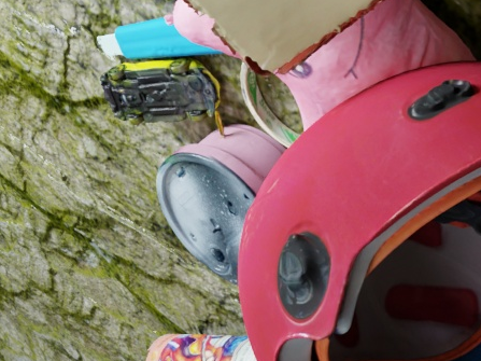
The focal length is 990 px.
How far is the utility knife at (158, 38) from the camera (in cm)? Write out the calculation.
Edge pixels: (97, 38), (221, 53)
Actual size across the line of sight ≈ 9.3 cm
Apparent size = √((221 − 97)² + (53 − 38)²) = 125 px
Distance from the camera = focal length × actual size / apparent size = 990 × 9.3 / 125 = 73.7 cm
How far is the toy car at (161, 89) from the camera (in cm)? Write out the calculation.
Edge pixels: (101, 86), (220, 94)
Actual size across the line of sight ≈ 9.1 cm
Apparent size = √((220 − 101)² + (94 − 86)²) = 119 px
Distance from the camera = focal length × actual size / apparent size = 990 × 9.1 / 119 = 75.7 cm
